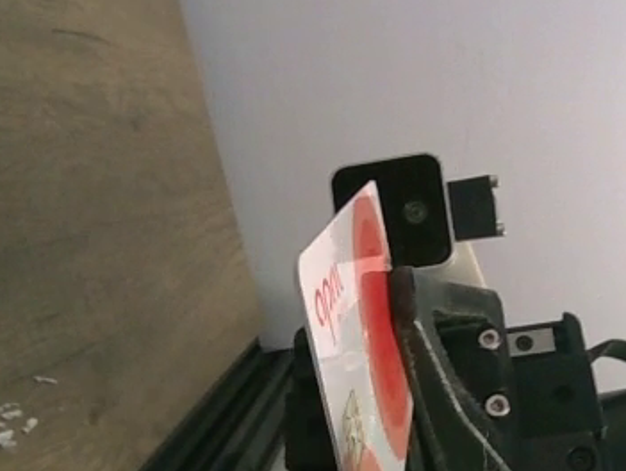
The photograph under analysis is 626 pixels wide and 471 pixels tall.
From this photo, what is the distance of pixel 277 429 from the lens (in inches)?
24.65

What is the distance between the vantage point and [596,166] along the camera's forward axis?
652mm

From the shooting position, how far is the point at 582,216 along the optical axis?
66.1 centimetres

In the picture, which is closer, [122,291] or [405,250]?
[405,250]

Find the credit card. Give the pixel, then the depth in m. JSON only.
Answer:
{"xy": [368, 414], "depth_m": 0.111}

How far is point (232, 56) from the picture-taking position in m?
0.698

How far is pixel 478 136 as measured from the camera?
668 mm

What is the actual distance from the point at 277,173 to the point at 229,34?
0.139m

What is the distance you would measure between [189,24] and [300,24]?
0.349 ft

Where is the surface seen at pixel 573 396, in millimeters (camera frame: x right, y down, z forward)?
(85, 52, 216)

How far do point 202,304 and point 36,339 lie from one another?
20.5 centimetres

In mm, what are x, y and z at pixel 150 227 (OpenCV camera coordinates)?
(-107, -5, 487)

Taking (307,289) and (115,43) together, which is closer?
(307,289)

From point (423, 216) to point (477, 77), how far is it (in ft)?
1.478

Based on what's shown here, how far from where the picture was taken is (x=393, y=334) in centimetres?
15.0

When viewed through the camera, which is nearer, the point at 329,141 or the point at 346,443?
the point at 346,443

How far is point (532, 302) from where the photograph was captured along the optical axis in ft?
2.239

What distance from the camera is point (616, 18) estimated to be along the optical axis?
630mm
